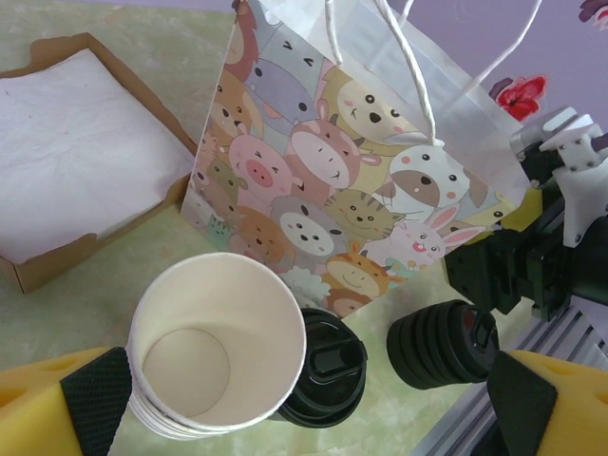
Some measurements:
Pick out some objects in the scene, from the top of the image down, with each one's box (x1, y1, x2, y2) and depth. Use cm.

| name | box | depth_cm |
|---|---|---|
| cartoon animal gift bag | [182, 0, 515, 317] | 26.6 |
| brown cardboard box | [0, 33, 197, 293] | 30.1 |
| white paper sheet | [0, 50, 193, 263] | 37.2 |
| red flower | [496, 76, 547, 122] | 66.2 |
| white paper cup | [126, 253, 306, 440] | 28.3 |
| black plastic lid | [450, 302, 500, 378] | 38.8 |
| black plastic lid | [278, 309, 367, 428] | 27.3 |

